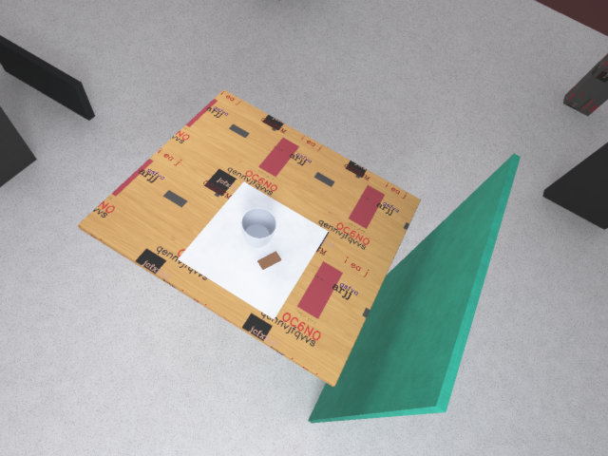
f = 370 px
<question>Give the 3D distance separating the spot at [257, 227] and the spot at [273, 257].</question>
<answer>109mm.</answer>
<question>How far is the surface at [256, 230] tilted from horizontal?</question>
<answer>0°.</answer>
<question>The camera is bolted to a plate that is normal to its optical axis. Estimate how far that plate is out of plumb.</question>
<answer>60°.</answer>
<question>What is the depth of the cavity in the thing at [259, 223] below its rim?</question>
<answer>76mm.</answer>
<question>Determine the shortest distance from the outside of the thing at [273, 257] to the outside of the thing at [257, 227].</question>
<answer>30mm.</answer>
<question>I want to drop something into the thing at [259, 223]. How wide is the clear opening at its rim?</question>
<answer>96mm.</answer>
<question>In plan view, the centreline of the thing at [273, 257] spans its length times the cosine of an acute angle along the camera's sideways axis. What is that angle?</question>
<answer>33°.</answer>
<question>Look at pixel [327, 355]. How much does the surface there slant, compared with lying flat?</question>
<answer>0°.</answer>
